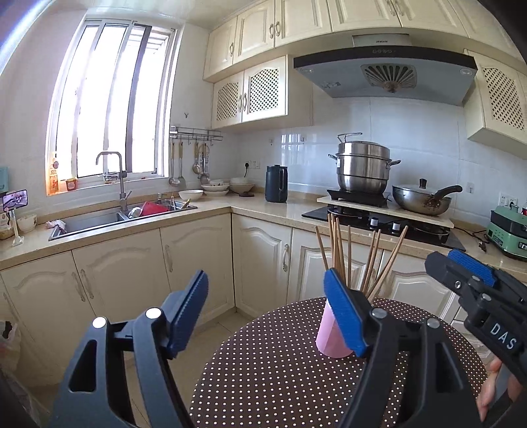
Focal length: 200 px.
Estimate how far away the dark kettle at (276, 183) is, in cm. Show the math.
Physical size ≈ 13.3 cm
Opposite edges: (265, 183), (287, 183)
Apparent size = 287 − 265 = 22 px
Depth = focal length × physical size / apparent size = 200 × 13.3 / 22 = 120.9 cm
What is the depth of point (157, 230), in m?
0.800
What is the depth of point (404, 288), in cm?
60.1
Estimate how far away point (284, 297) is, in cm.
100.1
